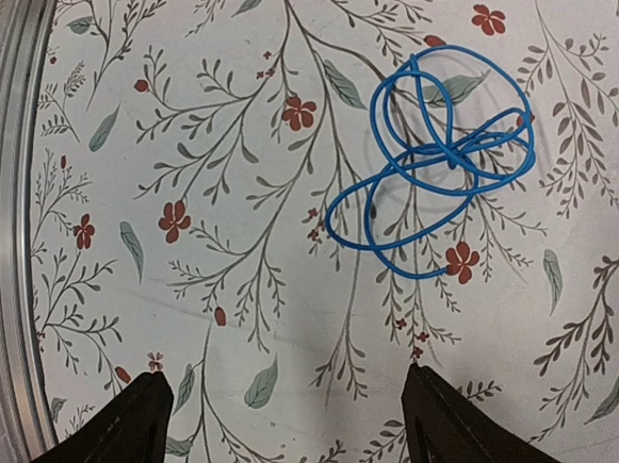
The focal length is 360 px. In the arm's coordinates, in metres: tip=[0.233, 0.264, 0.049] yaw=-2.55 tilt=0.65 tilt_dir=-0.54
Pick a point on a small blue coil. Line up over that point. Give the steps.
Small blue coil: pixel (452, 151)
Where the gripper would land: (317, 351)
Offset right in the picture ~ 0.055 m
Offset up in the picture ~ 0.074 m
Picture right, in the arm's axes = (cos(yaw), sin(yaw)) = (cos(-2.55), sin(-2.55)) = (-0.830, -0.558)
Picture up, in the arm's axes = (-sin(yaw), cos(yaw)) = (0.558, -0.830)
Move = offset right * picture right + offset up * picture up = 0.055 * (-0.830, -0.558) + 0.074 * (0.558, -0.830) = (-0.004, -0.092) m
New position = tip + move = (0.233, 0.264) + (-0.004, -0.092) = (0.229, 0.172) m
Length of the move = sqrt((-0.004)**2 + (-0.092)**2) = 0.092 m
Lined up before moving (within 0.02 m)? 0.092 >= 0.02, so no
